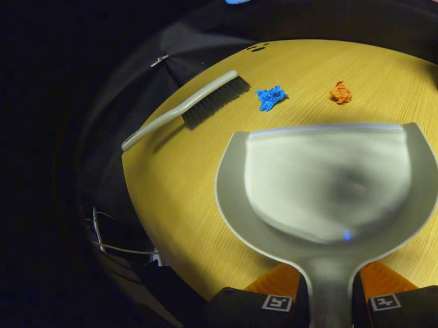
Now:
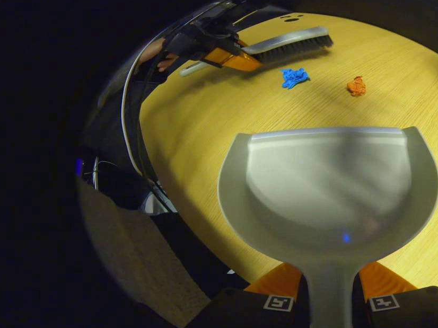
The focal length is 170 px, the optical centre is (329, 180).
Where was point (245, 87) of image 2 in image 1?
[219, 119]
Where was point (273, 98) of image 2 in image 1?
[253, 123]
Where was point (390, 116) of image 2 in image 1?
[386, 116]
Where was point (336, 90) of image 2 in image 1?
[320, 103]
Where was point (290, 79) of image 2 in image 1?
[267, 99]
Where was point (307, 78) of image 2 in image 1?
[285, 96]
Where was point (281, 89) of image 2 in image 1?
[259, 113]
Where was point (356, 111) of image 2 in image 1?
[348, 117]
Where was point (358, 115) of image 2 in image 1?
[352, 120]
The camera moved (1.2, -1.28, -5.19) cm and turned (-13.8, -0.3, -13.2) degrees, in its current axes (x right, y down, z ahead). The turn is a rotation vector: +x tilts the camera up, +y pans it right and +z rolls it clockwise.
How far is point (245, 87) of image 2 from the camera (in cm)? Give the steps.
In image 1: (219, 119)
Lens distortion: too large to triangulate
Estimated depth: about 24.2 cm
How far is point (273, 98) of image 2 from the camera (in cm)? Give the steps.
In image 1: (253, 123)
Lens distortion: too large to triangulate
Estimated depth: about 23.7 cm
